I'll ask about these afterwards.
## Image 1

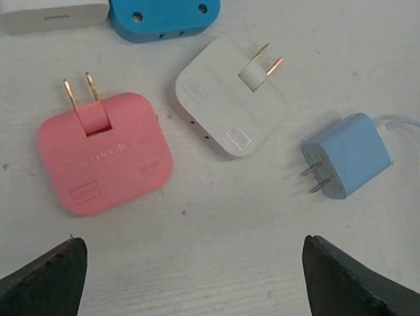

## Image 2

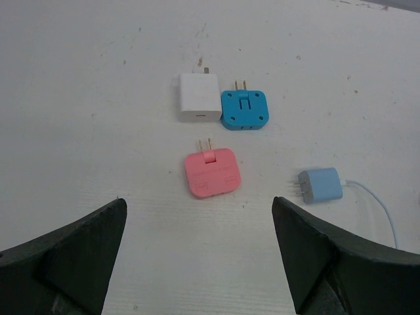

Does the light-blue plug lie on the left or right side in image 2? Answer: right
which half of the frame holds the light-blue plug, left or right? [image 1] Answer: right
